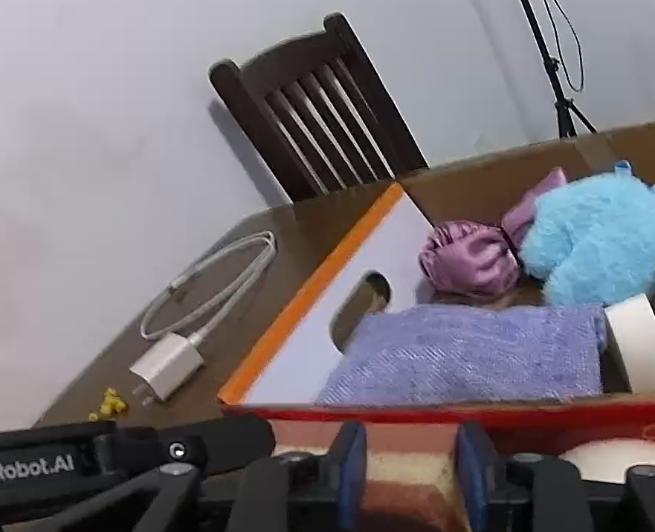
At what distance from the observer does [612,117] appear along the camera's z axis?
1625mm

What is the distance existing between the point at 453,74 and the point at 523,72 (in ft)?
1.268

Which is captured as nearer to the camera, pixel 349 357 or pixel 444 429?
pixel 444 429

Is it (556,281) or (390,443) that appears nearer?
(390,443)

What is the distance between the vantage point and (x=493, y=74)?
1.711m

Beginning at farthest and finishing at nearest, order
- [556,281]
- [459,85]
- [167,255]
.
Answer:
[459,85]
[167,255]
[556,281]

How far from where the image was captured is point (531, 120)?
1800 millimetres

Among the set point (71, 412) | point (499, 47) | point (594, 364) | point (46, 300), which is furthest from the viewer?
point (499, 47)

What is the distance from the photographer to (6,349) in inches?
22.42

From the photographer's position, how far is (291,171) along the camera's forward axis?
847mm

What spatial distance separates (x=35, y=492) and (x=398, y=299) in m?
0.265

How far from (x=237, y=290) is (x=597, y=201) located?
1.270 ft

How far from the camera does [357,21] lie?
1.170 m

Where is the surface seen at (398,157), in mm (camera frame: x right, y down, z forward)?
(140, -222, 1105)

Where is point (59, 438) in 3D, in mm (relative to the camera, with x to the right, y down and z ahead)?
(-66, 40, 118)

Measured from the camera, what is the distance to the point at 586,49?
1.544 m

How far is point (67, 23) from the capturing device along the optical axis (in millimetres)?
658

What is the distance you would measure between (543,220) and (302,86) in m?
0.729

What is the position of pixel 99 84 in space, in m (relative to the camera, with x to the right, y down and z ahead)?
(-0.323, -0.253, 0.697)

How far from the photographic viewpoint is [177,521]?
77 millimetres

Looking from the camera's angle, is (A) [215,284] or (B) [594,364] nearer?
(B) [594,364]

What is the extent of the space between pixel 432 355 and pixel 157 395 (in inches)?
10.91

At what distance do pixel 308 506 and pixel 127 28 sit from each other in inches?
31.85
